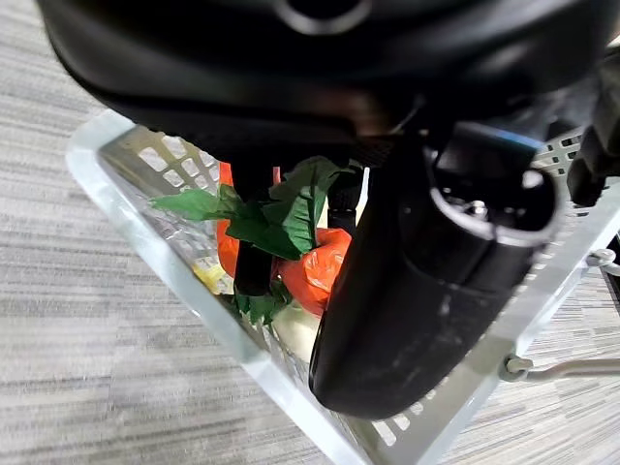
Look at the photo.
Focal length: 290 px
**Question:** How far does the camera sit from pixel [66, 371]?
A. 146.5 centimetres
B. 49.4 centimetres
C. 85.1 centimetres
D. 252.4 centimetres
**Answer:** B.

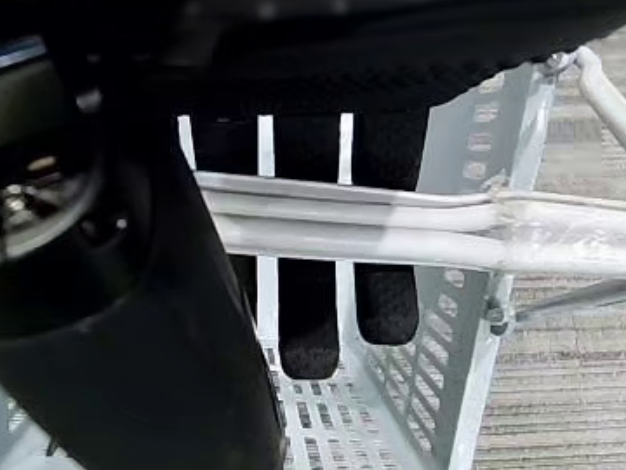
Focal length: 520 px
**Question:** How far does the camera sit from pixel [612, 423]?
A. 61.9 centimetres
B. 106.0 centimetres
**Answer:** A.

